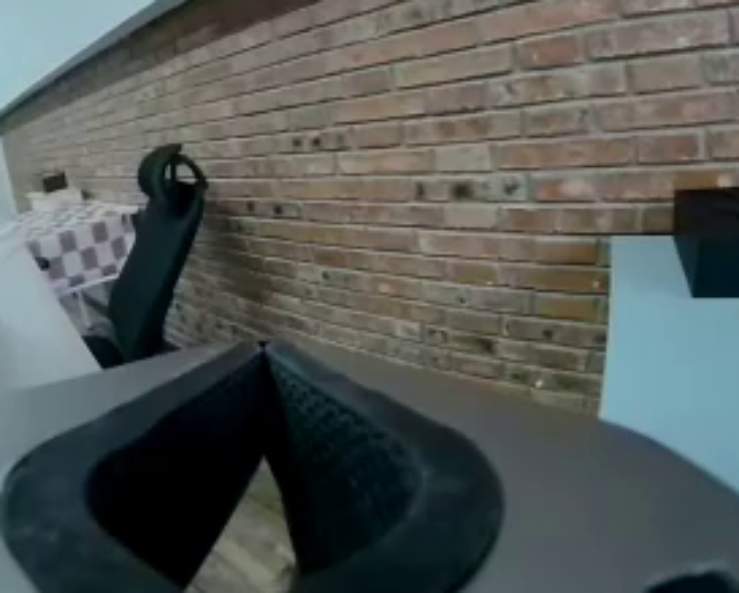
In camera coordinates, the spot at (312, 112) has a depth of 89.5 cm.
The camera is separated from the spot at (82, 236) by 130.9 cm.
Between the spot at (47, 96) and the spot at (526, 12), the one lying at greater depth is the spot at (47, 96).
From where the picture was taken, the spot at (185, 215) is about 88.5 cm away.
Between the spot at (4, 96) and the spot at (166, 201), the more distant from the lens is the spot at (4, 96).
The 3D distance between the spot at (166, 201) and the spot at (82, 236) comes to 74.9 cm.
